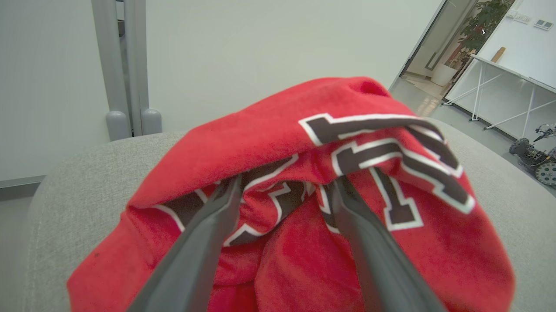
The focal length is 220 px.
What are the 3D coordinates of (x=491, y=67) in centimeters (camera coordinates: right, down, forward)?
(285.7, -118.5, 274.3)

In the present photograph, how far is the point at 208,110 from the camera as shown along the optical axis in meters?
0.580

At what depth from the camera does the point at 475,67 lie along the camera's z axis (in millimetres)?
2890

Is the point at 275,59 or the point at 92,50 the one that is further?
the point at 275,59

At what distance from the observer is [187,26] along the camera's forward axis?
43.0 cm

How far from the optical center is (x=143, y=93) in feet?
1.537

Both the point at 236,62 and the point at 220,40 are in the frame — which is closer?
the point at 220,40

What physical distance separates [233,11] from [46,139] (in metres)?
0.470

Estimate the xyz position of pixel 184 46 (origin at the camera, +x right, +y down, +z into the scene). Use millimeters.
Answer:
(-199, -233, 450)

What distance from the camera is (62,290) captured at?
142mm

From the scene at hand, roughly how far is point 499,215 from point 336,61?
564mm

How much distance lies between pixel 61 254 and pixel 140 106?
402mm

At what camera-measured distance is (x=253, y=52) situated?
535 mm

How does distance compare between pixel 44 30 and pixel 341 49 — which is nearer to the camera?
pixel 44 30

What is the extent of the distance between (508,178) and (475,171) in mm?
133

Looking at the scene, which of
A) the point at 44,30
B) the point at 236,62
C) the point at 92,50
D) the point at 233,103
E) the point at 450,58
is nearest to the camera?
the point at 44,30

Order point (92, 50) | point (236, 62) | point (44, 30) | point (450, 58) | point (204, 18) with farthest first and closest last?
point (450, 58) > point (236, 62) > point (204, 18) > point (92, 50) > point (44, 30)

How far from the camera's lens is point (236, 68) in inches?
21.31

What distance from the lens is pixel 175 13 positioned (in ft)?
1.328

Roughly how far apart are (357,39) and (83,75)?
2.346 ft

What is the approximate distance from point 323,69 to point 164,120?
0.491 m

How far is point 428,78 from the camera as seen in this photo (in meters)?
3.845

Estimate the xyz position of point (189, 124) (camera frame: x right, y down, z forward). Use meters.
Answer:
(-0.238, -0.085, 0.576)
